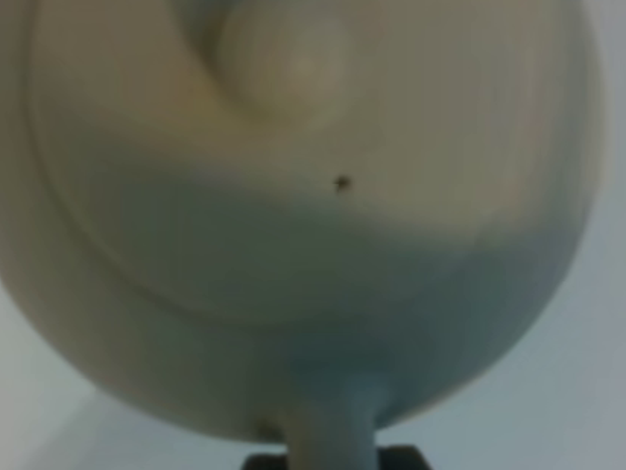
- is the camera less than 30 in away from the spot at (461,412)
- yes
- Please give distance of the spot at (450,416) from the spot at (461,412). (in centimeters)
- around 0.6 cm
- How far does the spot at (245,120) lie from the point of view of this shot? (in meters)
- around 0.153 m
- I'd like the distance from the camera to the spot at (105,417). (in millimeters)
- around 494 mm
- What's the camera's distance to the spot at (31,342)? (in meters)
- around 0.395 m
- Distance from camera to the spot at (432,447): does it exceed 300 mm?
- yes
